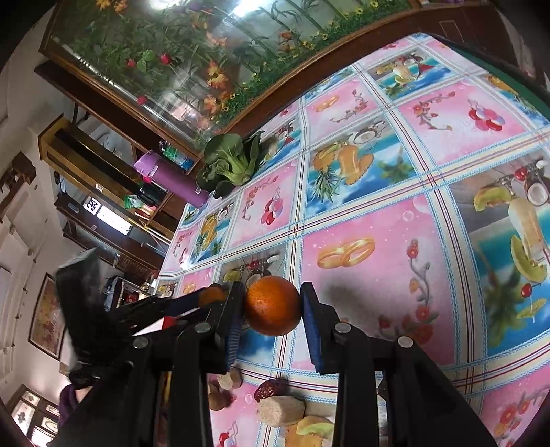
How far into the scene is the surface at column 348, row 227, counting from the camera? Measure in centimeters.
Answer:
That's 17.8 cm.
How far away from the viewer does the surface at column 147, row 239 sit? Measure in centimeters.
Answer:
The camera is 380.2 cm from the surface at column 147, row 239.
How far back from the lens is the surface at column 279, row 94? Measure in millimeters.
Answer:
983 mm.
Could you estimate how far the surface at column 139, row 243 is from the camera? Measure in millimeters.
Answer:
Looks like 3336 mm.
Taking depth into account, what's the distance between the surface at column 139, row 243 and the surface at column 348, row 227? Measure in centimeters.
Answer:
They're about 404.2 cm apart.
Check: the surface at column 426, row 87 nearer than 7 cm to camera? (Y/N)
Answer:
N
